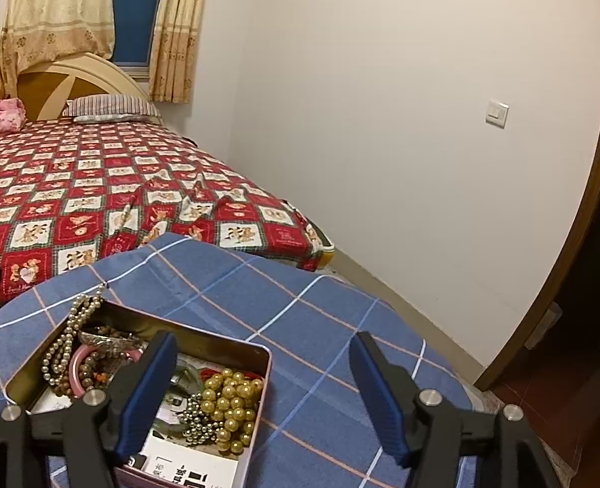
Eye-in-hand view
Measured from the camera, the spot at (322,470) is 0.21m away.
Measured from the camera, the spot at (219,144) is 2.54m away.
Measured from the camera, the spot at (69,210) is 0.46m away.
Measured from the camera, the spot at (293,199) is 2.02m away.
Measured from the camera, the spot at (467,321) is 1.21m away.
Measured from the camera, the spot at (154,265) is 0.39m away.
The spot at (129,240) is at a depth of 0.45m.
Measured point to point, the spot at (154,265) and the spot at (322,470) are 0.33m apart.
